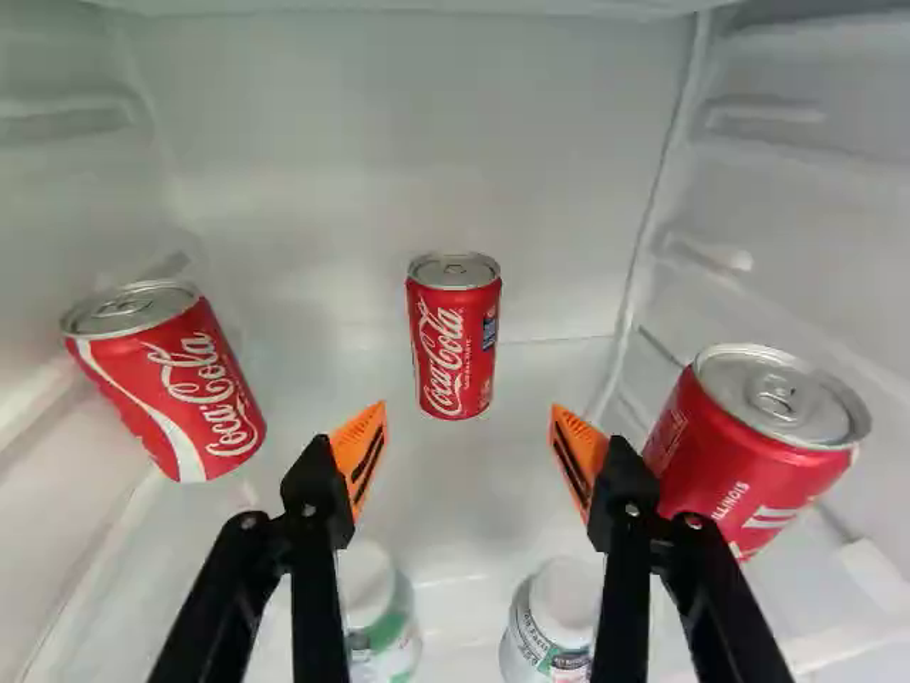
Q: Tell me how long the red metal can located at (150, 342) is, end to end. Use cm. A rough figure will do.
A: Probably 11 centimeters.
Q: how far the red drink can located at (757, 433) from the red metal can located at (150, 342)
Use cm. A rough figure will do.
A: My estimate is 24 centimeters.
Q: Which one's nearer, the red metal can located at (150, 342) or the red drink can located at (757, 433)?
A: Pretty sure it's the red drink can.
